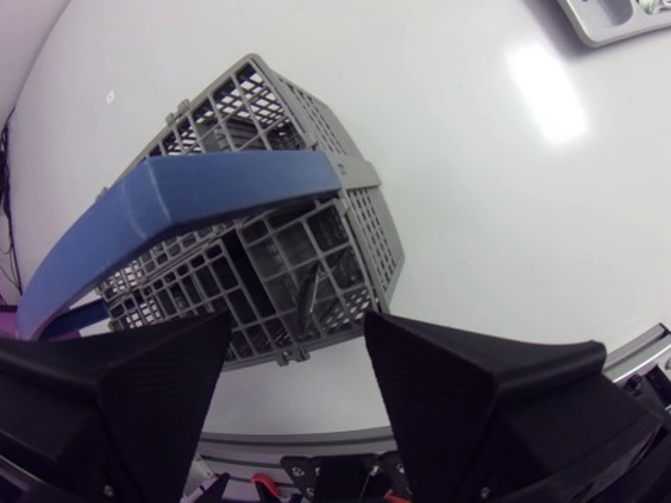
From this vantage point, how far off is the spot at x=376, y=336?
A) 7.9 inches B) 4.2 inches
B
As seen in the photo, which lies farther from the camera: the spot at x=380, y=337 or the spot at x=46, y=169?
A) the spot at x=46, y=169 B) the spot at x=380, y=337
A
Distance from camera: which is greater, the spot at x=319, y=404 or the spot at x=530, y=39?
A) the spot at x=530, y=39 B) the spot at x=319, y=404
B
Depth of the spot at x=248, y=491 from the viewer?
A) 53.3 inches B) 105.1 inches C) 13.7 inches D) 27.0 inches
C
